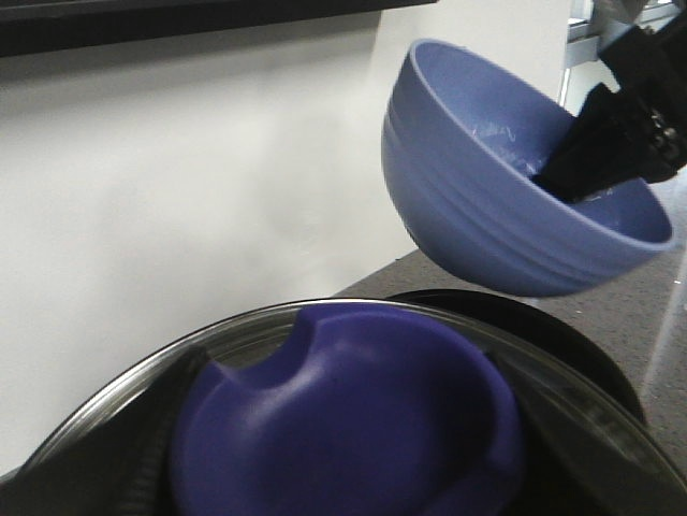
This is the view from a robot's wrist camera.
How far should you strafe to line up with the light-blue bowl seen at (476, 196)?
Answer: 5.6 cm right
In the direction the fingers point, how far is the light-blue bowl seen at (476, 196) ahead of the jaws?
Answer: 11.1 cm
